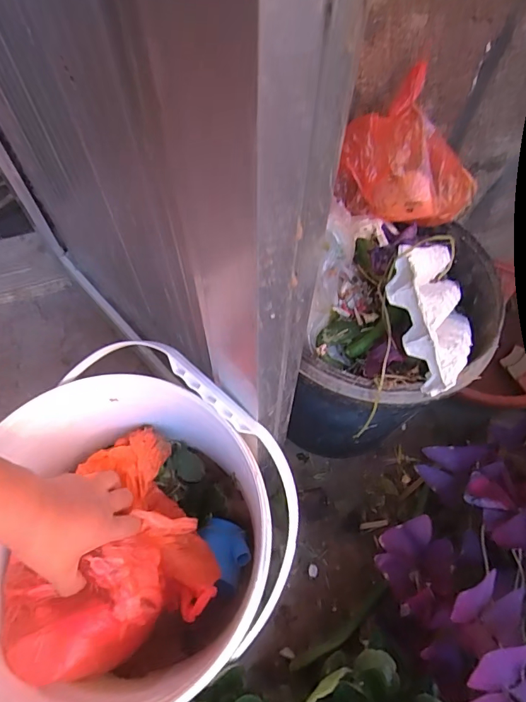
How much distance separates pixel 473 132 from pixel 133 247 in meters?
0.652

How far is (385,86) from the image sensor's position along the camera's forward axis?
607mm

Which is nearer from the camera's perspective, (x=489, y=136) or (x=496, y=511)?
(x=496, y=511)

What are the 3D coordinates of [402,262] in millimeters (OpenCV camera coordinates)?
(124, -79, 383)

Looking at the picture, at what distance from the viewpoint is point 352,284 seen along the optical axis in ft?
1.656

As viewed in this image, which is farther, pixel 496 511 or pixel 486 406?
pixel 486 406

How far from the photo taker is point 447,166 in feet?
1.658

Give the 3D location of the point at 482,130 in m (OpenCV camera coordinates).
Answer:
(0.389, -0.390, 0.756)

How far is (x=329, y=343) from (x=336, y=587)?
0.448 m

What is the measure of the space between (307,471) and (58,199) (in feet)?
1.932

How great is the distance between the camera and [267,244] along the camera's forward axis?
0.179 metres

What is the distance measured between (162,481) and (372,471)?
399mm

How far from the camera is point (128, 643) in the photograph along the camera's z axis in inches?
17.09

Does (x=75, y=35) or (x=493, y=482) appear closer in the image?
(x=75, y=35)

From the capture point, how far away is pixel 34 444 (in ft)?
1.552

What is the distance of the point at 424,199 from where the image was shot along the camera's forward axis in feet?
1.662

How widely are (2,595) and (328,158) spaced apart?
504 millimetres

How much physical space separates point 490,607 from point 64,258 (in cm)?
76.0

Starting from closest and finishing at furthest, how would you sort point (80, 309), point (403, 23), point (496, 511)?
point (496, 511)
point (403, 23)
point (80, 309)

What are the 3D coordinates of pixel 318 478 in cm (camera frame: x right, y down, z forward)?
(10.0, 22.9, 76.7)

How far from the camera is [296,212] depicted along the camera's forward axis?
0.174 meters

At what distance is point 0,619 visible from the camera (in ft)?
1.356

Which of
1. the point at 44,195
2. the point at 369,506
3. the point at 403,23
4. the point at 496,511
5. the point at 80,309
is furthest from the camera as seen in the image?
the point at 80,309
